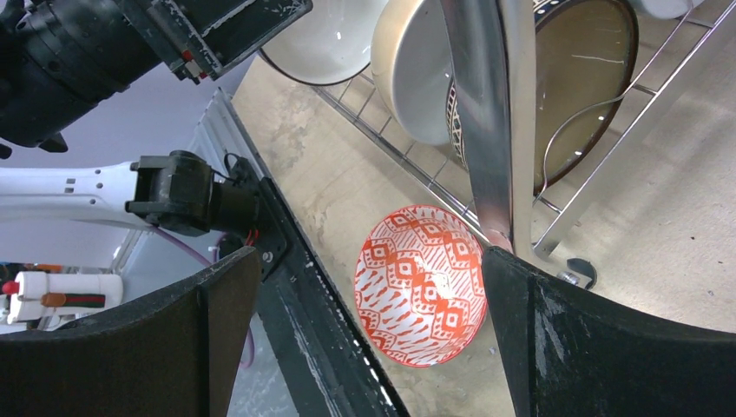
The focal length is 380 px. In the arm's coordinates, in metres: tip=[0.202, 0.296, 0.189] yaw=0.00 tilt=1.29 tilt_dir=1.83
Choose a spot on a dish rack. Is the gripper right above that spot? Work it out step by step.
Dish rack: at (719, 30)
Going straight down, the gripper lands at: (530, 287)
Error right in the image: about 0.134 m
Error up in the image: about 0.146 m
Image right, in the arm's axes = (cos(yaw), sin(yaw)) = (cos(0.00), sin(0.00)) = (1.000, 0.000)
Image up, in the arm's axes = (-sin(yaw), cos(yaw)) = (0.000, 1.000)
Move = error right * image right + error up * image up = 0.134 * (1.000, 0.000) + 0.146 * (0.000, 1.000) = (0.134, 0.146) m
Target = tip + move = (0.202, 0.296) + (0.134, 0.146) = (0.336, 0.442) m
Length of the move = sqrt(0.134^2 + 0.146^2) = 0.198 m
Lined up (within 0.02 m)? 0.198 >= 0.02, so no
